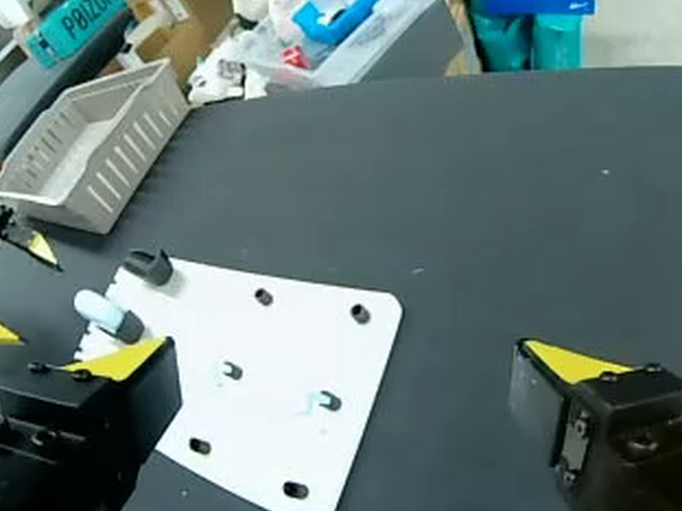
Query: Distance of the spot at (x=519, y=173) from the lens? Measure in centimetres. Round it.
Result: 32
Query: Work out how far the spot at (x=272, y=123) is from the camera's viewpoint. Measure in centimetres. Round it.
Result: 49
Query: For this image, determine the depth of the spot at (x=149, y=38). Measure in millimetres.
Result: 1665
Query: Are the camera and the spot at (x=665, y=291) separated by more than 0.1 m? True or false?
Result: True
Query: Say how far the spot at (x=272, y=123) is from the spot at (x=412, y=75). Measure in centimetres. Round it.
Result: 37
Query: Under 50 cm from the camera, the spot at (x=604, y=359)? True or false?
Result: True
